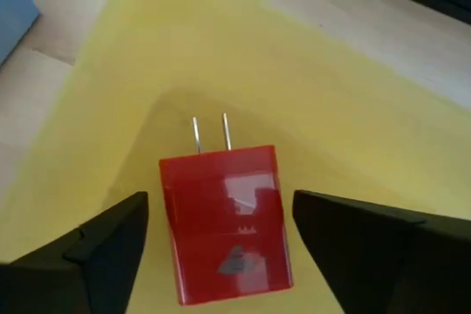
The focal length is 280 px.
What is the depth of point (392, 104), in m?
0.142
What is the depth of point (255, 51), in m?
0.139
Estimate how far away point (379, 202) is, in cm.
13.8
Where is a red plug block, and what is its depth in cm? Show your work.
Location: (221, 183)
Edges: (167, 215), (280, 198)
Span in pixels = √((280 - 167)² + (215 - 198)²) = 114 px
Physical span ≈ 4.2 cm
Distance from the camera = focal length · physical span / span in pixels = 280 · 4.2 / 114 = 10.3 cm
